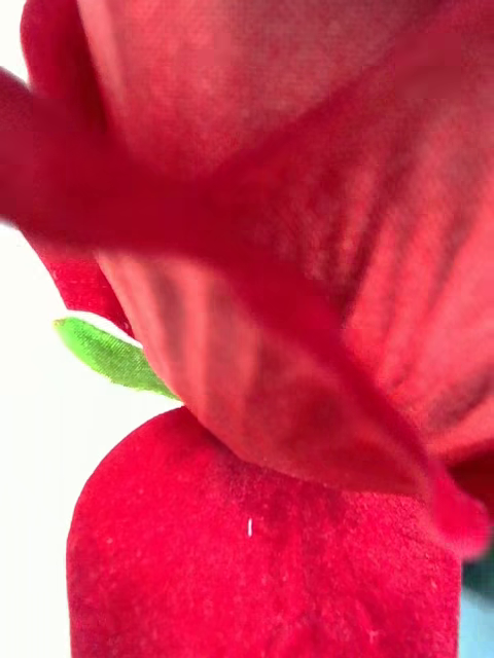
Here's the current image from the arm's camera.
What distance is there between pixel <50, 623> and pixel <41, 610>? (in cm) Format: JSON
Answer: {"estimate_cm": 1.0}
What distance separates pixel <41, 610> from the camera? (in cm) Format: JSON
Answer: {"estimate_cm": 22.0}
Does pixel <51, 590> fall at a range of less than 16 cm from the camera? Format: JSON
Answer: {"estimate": false}
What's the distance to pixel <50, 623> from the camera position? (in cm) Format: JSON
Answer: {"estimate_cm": 22.3}
